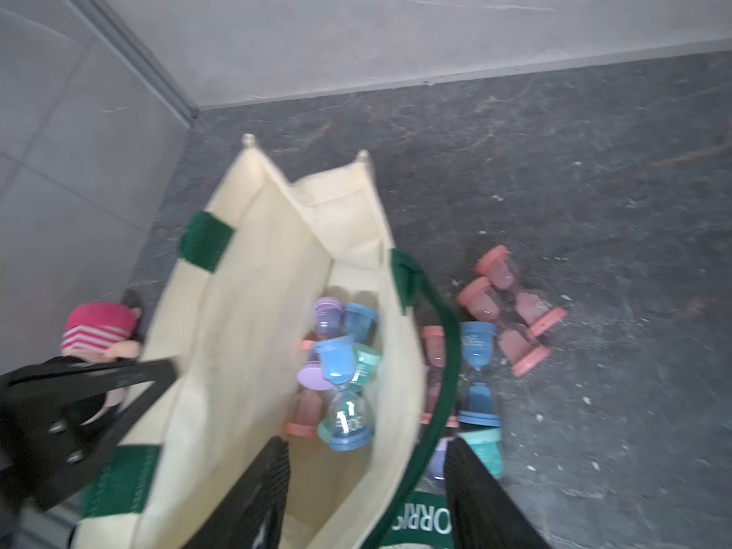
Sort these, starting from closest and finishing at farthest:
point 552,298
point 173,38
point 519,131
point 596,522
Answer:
1. point 596,522
2. point 552,298
3. point 519,131
4. point 173,38

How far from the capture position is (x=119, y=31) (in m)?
0.591

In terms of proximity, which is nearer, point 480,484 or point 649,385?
point 480,484

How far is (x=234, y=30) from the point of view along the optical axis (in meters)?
0.560

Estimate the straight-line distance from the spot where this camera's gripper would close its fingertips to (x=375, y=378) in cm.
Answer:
25.1

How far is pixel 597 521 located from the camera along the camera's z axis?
0.287 m

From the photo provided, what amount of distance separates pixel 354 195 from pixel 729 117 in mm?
502

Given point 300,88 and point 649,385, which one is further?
point 300,88

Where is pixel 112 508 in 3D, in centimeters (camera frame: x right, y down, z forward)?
(-16.4, 14.2, 20.4)

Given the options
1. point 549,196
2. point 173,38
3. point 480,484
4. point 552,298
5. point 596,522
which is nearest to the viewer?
point 480,484

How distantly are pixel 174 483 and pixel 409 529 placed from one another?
199mm

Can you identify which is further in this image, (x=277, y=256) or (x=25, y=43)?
(x=25, y=43)

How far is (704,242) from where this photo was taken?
0.339 meters

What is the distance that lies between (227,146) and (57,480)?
0.591 metres

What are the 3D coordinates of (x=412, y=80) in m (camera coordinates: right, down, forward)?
(0.085, -0.327, 0.554)

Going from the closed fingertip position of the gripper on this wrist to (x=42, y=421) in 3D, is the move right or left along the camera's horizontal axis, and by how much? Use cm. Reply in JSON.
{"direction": "left", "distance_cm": 18.3}

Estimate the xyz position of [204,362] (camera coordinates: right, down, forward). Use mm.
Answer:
(-129, 66, 249)

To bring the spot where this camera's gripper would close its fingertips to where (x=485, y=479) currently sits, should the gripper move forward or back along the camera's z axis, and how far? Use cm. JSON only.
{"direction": "back", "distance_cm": 2.2}

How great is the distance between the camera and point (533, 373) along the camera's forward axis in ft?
1.129

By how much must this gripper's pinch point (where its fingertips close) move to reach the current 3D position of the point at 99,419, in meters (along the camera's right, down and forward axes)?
(-0.174, 0.036, 0.106)

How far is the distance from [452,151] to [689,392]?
0.388 m

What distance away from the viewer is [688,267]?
0.335 metres

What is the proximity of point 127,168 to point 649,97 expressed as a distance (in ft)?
2.938

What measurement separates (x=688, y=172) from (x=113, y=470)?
2.071 feet

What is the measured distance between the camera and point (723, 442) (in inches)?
11.02

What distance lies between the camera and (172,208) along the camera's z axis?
2.038 feet

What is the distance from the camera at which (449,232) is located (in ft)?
1.418
